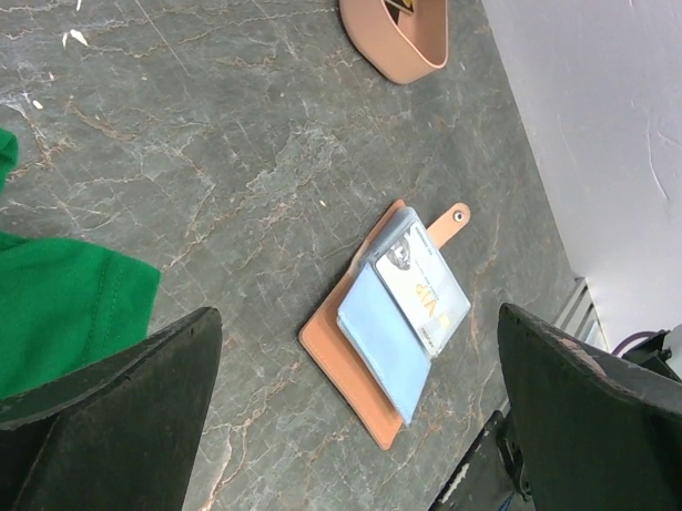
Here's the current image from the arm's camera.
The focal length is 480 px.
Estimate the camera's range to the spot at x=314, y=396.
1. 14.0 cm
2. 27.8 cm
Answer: 2
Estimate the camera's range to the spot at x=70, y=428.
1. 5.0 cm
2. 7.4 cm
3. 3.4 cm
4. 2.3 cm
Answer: 2
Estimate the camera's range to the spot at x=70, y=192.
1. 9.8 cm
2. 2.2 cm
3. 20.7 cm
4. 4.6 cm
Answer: 3
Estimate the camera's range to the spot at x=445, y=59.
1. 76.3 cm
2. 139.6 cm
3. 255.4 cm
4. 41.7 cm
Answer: 4
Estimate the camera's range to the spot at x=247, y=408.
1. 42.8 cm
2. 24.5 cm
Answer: 2
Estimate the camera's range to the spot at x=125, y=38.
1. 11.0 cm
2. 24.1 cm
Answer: 2
